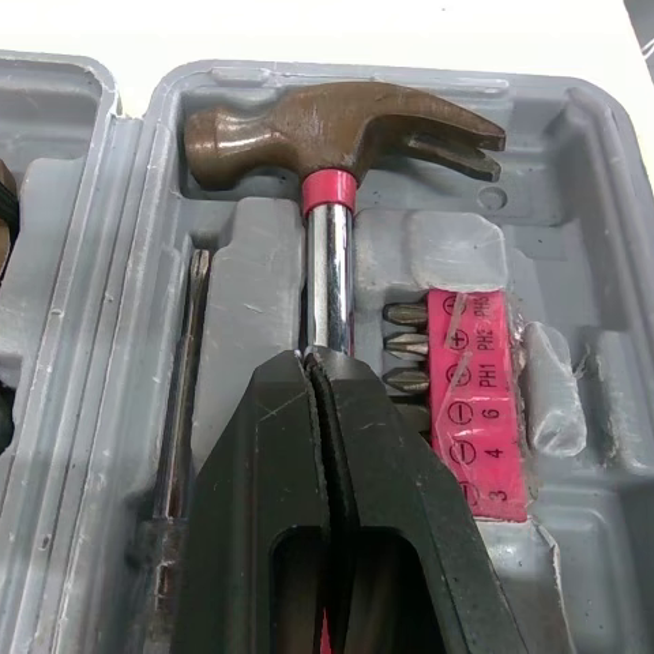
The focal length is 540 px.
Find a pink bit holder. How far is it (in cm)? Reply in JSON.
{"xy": [473, 408], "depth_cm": 10.3}
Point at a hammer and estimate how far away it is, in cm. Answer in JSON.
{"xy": [342, 128], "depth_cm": 12.8}
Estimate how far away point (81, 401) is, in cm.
10.1
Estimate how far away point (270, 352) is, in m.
0.109
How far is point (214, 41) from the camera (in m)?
0.167
